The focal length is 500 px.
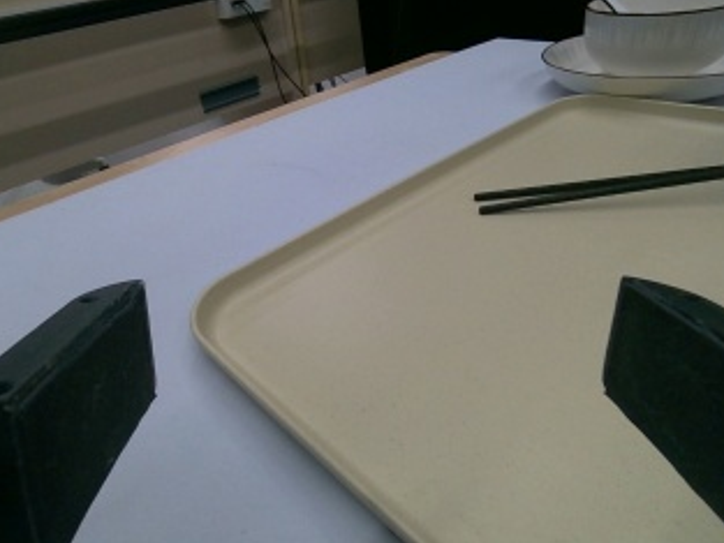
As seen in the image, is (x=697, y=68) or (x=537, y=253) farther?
(x=697, y=68)

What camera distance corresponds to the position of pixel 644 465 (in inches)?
6.40

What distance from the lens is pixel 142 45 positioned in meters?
1.247

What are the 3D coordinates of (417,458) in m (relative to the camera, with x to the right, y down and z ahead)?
(0.018, 0.063, 0.170)

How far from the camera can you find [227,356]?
21.5 cm

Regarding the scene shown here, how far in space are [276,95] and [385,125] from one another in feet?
4.082

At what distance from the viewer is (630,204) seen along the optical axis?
293mm

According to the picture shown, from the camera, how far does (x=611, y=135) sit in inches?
14.80

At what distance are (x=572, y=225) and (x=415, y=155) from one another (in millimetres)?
142

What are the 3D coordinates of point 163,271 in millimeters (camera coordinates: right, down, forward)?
(-115, 0, 282)

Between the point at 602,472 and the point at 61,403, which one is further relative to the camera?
the point at 602,472

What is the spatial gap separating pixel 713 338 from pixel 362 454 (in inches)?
4.81

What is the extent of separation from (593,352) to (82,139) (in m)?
1.366

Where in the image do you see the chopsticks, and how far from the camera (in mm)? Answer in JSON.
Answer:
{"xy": [641, 181], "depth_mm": 294}

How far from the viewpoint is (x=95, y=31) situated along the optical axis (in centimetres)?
116.1

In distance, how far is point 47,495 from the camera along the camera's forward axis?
0.059 m

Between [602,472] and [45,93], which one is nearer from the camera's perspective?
[602,472]

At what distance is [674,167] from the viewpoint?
1.070 ft
